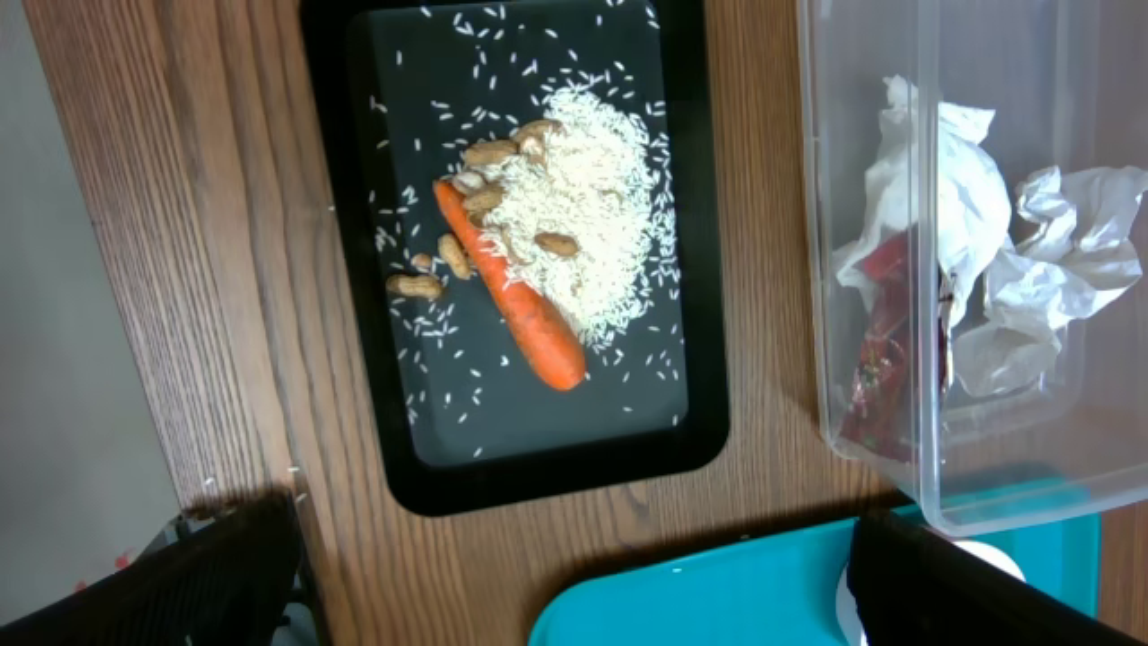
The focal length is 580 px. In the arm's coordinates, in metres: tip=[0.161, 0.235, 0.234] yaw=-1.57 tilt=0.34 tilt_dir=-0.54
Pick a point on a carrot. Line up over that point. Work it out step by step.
Carrot: pixel (512, 289)
Going straight down, the gripper lands at: (497, 316)
Error right in the image ≈ 0.006 m
Error up in the image ≈ 0.017 m
Image right, in the arm's axes = (cos(yaw), sin(yaw)) = (cos(-1.57), sin(-1.57)) = (0.001, -1.000)
Image up, in the arm's axes = (-sin(yaw), cos(yaw)) = (1.000, 0.001)
Move = error right × image right + error up × image up = 0.006 × (0.001, -1.000) + 0.017 × (1.000, 0.001) = (0.017, -0.006) m
Goal = tip + move = (0.161, 0.235) + (0.017, -0.006) = (0.178, 0.229) m
Distance to move = √(0.017² + (-0.006)²) = 0.018 m
Already lined up (within 0.02 m)? 0.018 < 0.02, so yes
